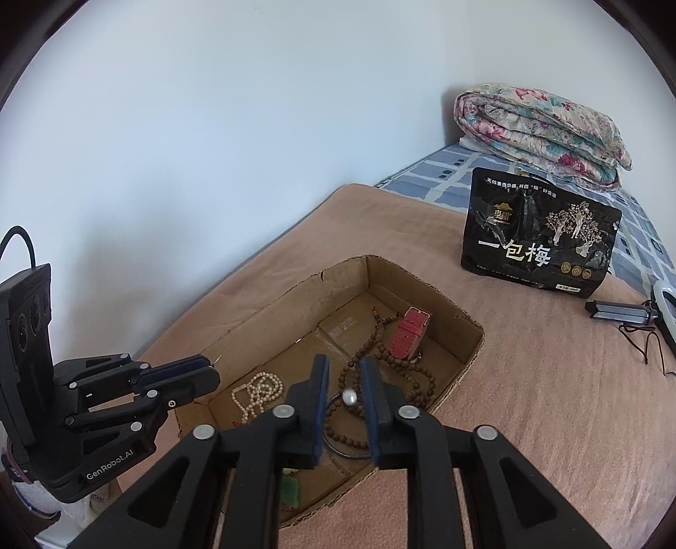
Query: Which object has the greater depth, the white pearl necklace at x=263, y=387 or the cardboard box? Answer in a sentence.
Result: Out of the white pearl necklace at x=263, y=387 and the cardboard box, the one further from the camera is the cardboard box.
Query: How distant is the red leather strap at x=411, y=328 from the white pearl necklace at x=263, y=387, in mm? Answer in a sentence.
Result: A straight line from the white pearl necklace at x=263, y=387 to the red leather strap at x=411, y=328 would be 159 mm long.
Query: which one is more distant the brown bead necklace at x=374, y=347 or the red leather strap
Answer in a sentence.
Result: Comparing how far the brown bead necklace at x=374, y=347 and the red leather strap are from the camera, the farther is the brown bead necklace.
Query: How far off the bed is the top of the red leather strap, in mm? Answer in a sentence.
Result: The top of the red leather strap is 64 mm above the bed.
